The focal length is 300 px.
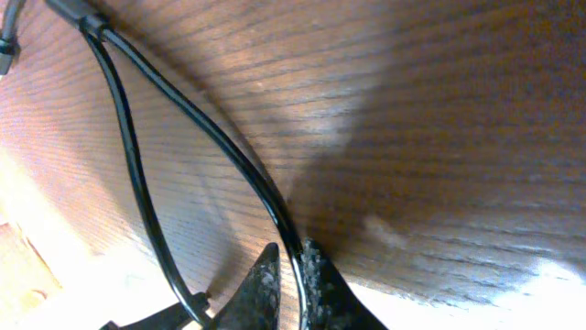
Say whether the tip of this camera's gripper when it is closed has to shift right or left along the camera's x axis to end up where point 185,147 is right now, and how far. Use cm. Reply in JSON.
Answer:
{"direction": "left", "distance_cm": 3.9}

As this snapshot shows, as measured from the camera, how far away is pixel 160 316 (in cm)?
14.6

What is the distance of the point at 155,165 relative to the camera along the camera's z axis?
0.131 meters

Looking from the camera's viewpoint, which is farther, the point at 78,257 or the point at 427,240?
the point at 78,257

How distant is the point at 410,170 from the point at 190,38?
0.068m

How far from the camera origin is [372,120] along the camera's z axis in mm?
63

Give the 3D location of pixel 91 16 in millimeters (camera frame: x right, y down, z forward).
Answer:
(-67, -49, 98)

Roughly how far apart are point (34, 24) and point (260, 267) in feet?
0.514

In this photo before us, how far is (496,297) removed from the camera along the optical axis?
65mm

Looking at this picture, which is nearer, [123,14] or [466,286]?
[466,286]

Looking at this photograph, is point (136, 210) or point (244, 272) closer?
point (244, 272)

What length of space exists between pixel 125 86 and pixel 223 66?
58mm

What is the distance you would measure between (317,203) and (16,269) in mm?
837

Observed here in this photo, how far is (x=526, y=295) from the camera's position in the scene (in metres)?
0.061

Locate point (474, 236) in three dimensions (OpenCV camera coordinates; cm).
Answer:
(3.9, 1.5, 6.2)

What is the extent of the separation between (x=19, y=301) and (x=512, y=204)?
907 mm

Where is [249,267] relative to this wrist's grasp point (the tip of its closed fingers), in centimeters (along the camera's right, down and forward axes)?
(-1.7, 0.8, 2.9)

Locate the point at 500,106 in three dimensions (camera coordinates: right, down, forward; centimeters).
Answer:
(3.5, -0.9, 4.9)

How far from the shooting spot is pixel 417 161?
6.2cm

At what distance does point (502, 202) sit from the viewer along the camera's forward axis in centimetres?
5.6

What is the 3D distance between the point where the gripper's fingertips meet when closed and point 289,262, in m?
0.011

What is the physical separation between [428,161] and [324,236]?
40 millimetres

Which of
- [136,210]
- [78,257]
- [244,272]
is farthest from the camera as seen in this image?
[78,257]

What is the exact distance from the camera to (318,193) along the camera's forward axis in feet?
0.269

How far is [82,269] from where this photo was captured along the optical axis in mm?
400

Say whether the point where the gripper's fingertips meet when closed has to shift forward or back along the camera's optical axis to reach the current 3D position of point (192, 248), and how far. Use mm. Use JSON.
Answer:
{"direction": "forward", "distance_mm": 55}

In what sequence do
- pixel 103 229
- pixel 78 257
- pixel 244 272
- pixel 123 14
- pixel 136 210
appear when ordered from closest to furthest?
1. pixel 123 14
2. pixel 244 272
3. pixel 136 210
4. pixel 103 229
5. pixel 78 257
